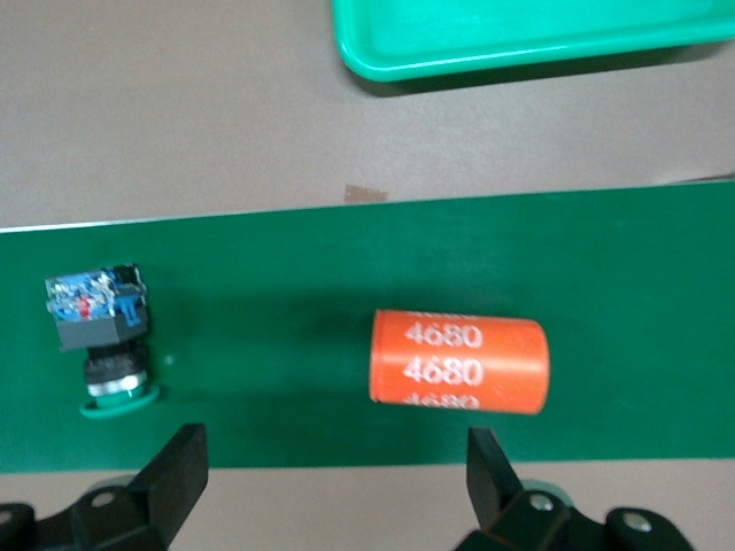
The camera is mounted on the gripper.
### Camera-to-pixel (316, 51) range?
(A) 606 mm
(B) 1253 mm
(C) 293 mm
C

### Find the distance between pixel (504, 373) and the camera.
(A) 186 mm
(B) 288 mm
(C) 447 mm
A

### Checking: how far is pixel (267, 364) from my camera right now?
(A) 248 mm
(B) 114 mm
A

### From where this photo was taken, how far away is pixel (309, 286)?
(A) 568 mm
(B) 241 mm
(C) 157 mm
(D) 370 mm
B

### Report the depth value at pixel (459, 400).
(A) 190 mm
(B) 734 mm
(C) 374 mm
A

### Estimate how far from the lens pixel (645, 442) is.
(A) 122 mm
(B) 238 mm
B

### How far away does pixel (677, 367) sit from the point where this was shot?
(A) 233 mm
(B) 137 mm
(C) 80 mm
A

